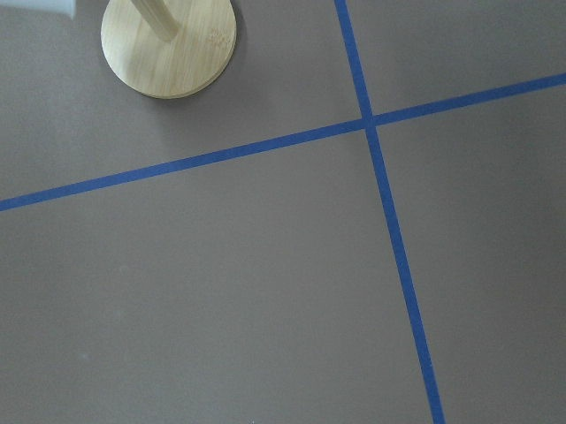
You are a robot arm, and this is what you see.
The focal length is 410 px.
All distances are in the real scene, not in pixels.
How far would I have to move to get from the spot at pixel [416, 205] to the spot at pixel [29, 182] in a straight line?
It comes to 0.360 metres.

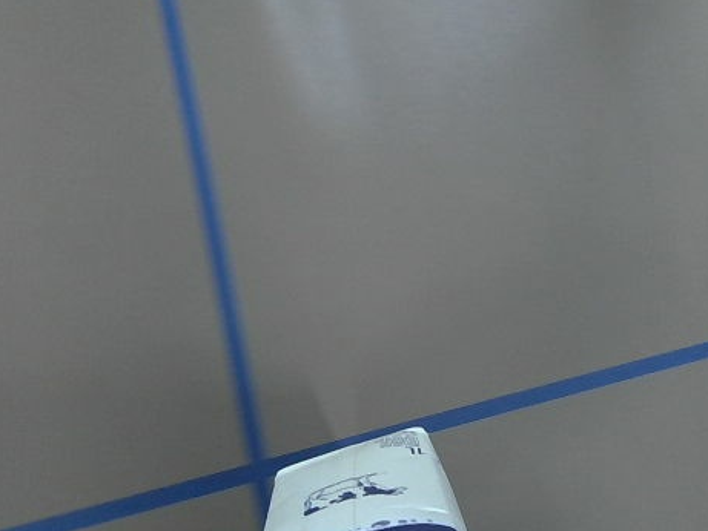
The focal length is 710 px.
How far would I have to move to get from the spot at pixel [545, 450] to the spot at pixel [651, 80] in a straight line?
It comes to 0.251 metres.

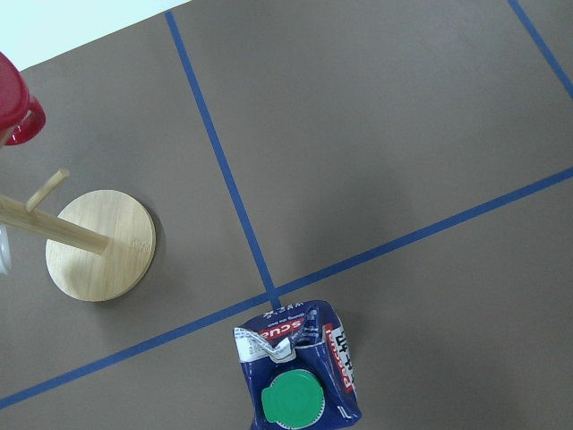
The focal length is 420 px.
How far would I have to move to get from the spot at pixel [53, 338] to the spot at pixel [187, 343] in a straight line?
It comes to 0.153 metres.

